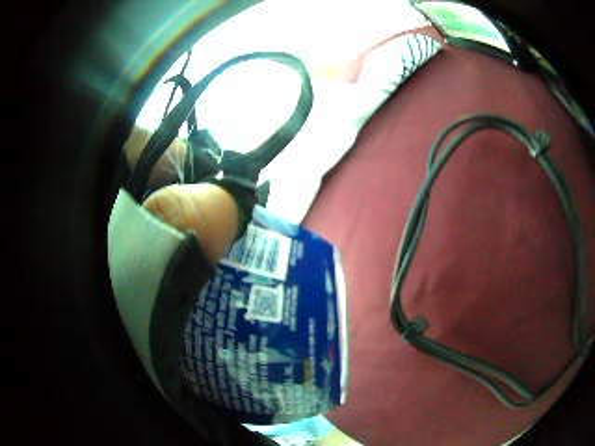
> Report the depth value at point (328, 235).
6.0 inches
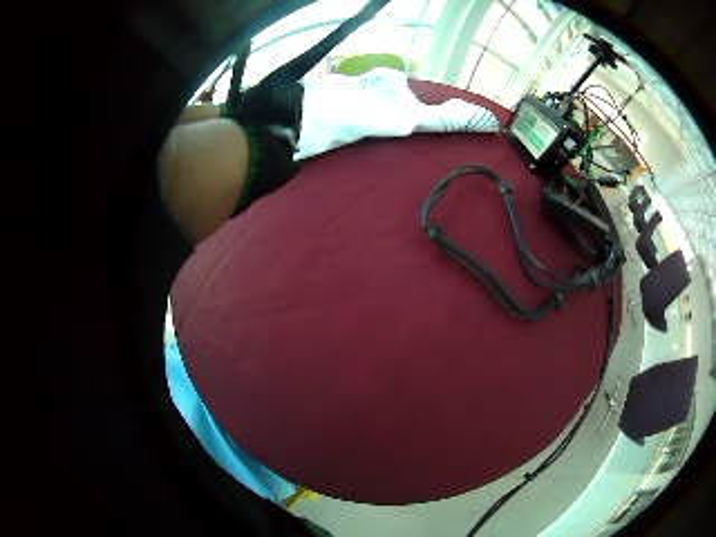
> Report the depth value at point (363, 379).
4.1 inches
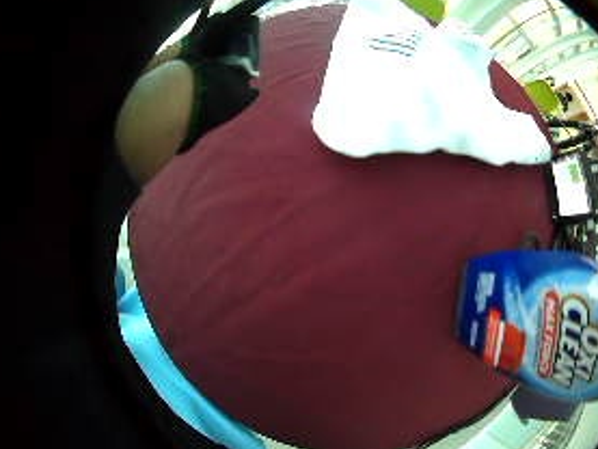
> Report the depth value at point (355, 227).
4.1 inches
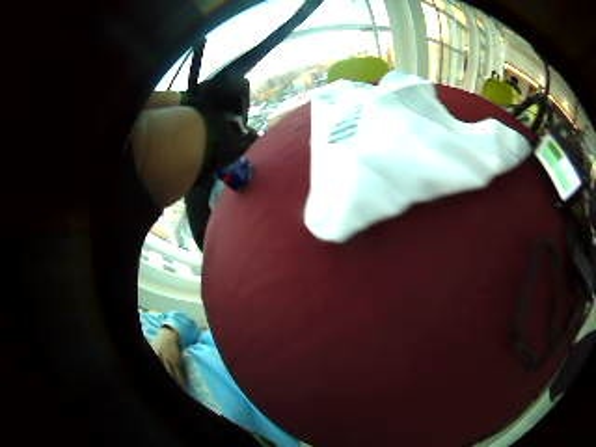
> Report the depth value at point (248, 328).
4.8 inches
